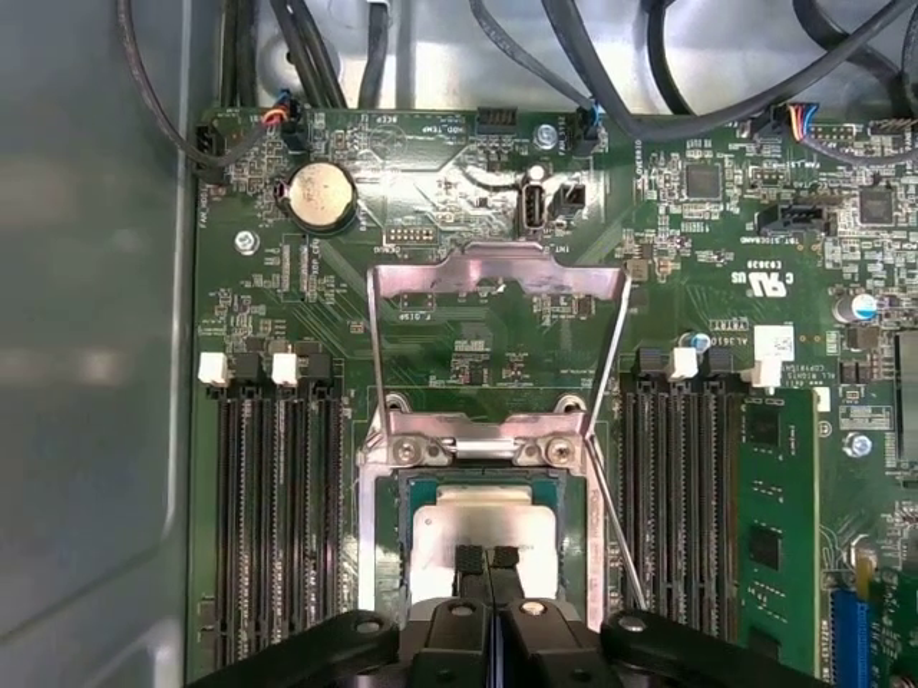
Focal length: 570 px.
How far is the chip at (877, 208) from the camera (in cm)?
18.5
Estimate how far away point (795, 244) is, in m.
0.184
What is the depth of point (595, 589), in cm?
17.4
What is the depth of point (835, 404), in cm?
18.2
